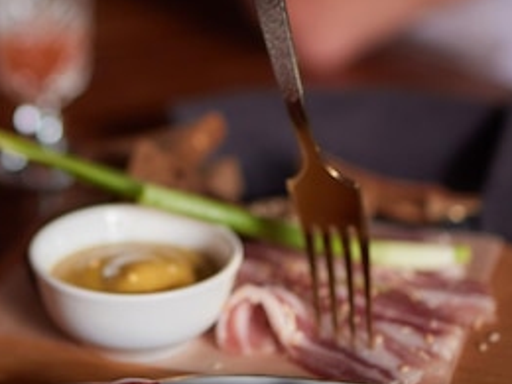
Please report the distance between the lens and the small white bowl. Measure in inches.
The small white bowl sits about 27.8 in away.

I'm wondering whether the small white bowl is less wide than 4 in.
yes

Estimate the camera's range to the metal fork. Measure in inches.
29.1 in from the camera.

